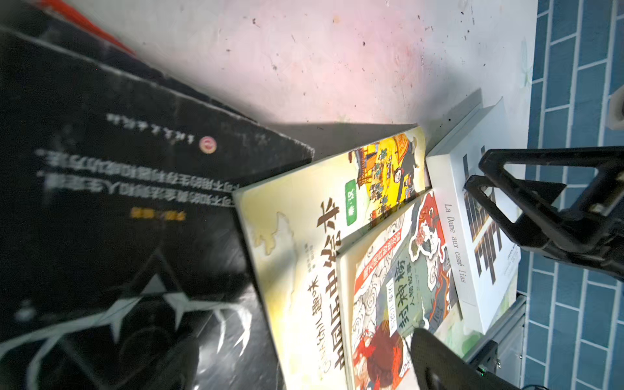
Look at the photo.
- What is the position of the large white book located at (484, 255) expressed in the camera frame? Axes: x right, y down, z forward. Answer in centimetres.
= (24.6, 5.9, 29.9)
